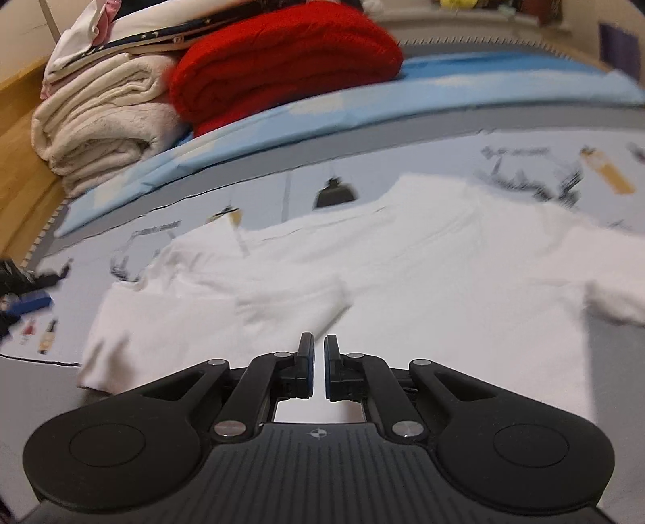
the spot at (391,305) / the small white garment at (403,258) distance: 5.7 centimetres
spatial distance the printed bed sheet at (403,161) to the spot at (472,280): 22.4 centimetres
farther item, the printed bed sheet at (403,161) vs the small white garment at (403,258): the printed bed sheet
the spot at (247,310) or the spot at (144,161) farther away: the spot at (144,161)
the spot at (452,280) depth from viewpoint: 26.8 centimetres
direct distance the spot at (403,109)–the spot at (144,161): 62.7 centimetres
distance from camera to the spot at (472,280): 26.1 centimetres
